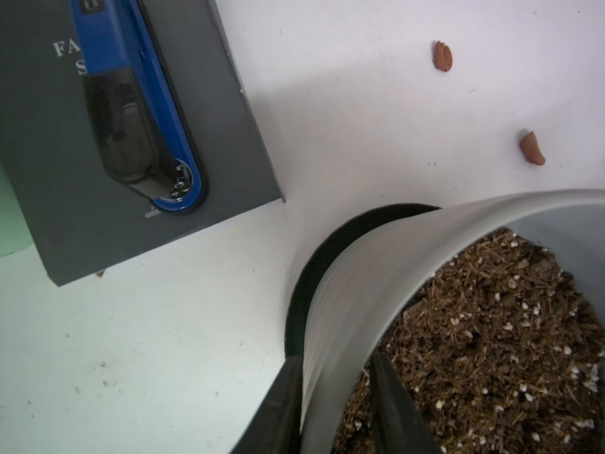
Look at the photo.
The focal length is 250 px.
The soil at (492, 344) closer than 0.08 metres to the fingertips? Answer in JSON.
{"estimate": false}
